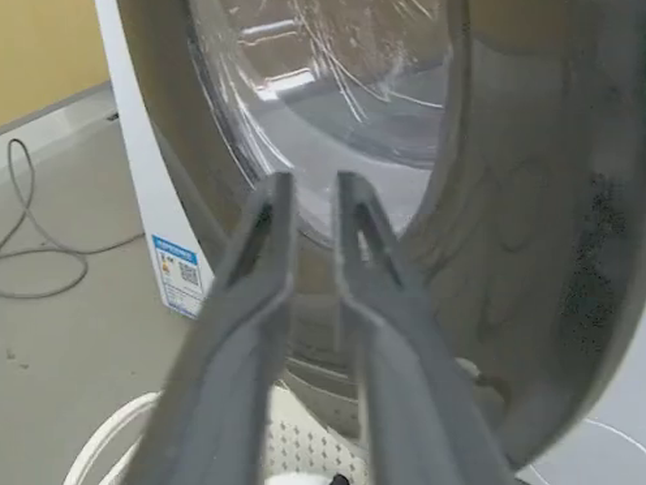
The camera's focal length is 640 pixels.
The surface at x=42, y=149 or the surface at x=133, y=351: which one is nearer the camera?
The closer one is the surface at x=133, y=351.
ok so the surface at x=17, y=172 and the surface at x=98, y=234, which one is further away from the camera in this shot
The surface at x=17, y=172, by depth.
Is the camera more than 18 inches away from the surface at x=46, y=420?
Yes.
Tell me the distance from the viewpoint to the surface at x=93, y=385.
Roughly 29.4 inches from the viewpoint.
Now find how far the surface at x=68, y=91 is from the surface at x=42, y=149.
About 4.8 inches.
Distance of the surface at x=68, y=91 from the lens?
Depth: 47.0 inches.
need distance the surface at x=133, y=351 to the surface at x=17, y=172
It's about 21.8 inches.
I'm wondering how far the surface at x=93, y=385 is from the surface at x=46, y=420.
2.4 inches or so.
